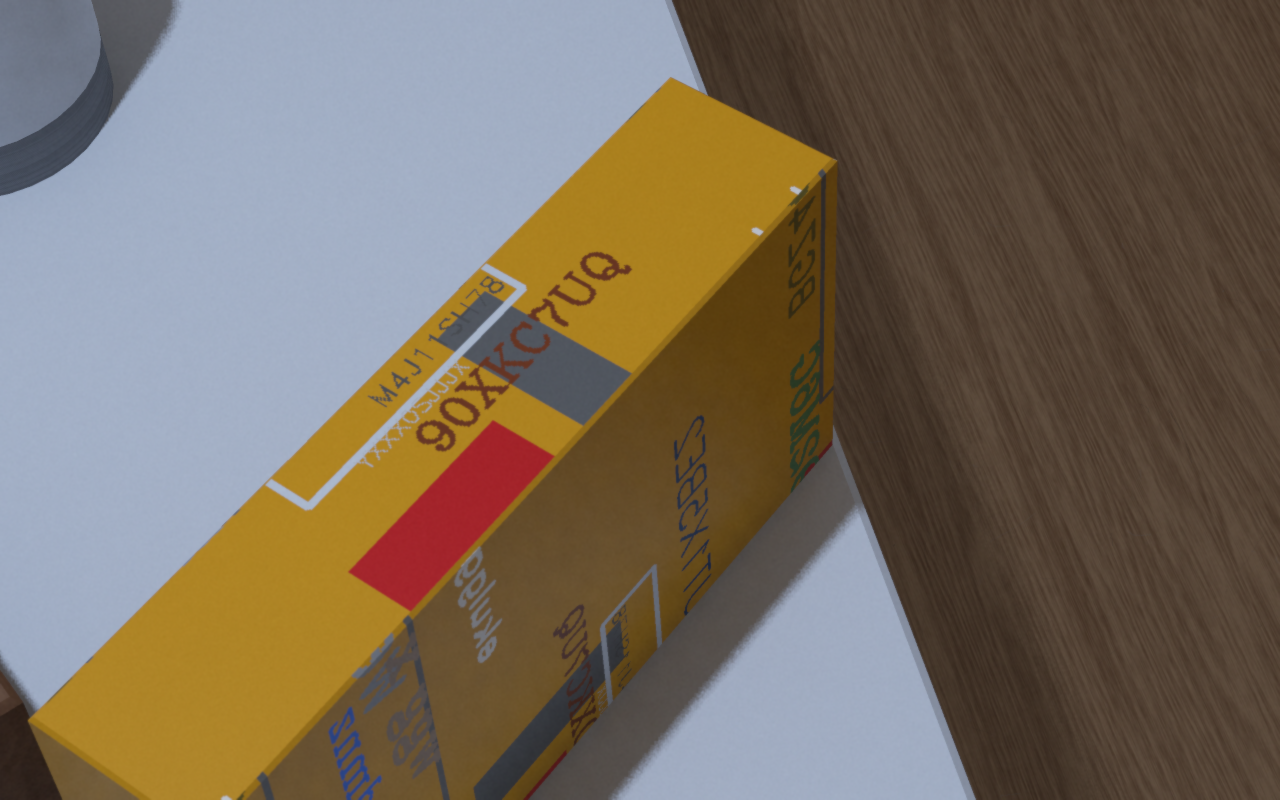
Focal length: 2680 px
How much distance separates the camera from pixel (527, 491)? 0.445 m
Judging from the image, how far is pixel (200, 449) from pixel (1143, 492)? 0.952 m
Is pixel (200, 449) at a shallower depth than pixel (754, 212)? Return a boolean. false
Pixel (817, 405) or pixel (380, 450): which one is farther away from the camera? pixel (817, 405)
